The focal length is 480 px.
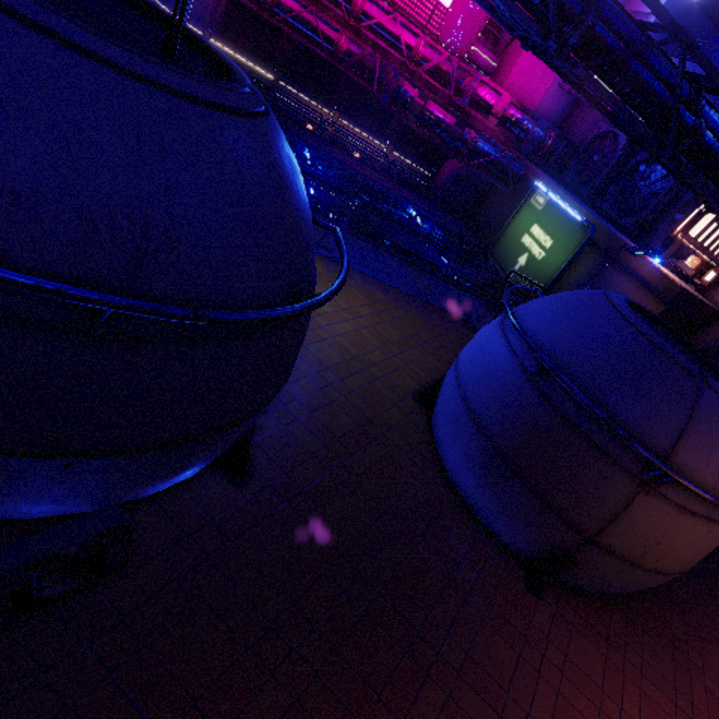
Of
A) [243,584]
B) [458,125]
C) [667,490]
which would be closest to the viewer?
[243,584]

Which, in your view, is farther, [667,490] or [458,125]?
[458,125]

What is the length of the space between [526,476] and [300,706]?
5.76 meters

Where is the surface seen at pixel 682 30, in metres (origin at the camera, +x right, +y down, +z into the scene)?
(8.10, -8.13, 12.21)

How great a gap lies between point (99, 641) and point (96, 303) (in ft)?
13.1

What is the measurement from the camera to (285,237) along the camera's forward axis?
20.8 ft

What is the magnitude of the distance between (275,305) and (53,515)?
390 cm

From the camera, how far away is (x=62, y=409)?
4845 mm

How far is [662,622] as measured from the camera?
35.5 ft

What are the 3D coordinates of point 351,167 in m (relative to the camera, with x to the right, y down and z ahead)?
(-0.30, -11.91, 31.70)

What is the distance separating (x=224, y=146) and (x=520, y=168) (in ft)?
109

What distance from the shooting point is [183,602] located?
245 inches

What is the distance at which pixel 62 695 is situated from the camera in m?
4.95

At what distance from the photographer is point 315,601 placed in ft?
23.2

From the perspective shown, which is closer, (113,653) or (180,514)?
(113,653)

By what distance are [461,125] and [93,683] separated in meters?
33.7

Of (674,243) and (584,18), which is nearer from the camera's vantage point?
(584,18)

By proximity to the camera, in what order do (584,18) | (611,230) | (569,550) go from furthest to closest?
1. (611,230)
2. (584,18)
3. (569,550)

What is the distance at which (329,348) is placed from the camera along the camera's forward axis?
13027mm

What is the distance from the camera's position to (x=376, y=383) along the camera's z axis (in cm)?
1284

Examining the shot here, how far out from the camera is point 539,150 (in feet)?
111

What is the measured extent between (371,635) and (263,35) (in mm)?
42355

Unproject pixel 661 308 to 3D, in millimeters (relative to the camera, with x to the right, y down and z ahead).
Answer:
(14001, -2297, 21473)
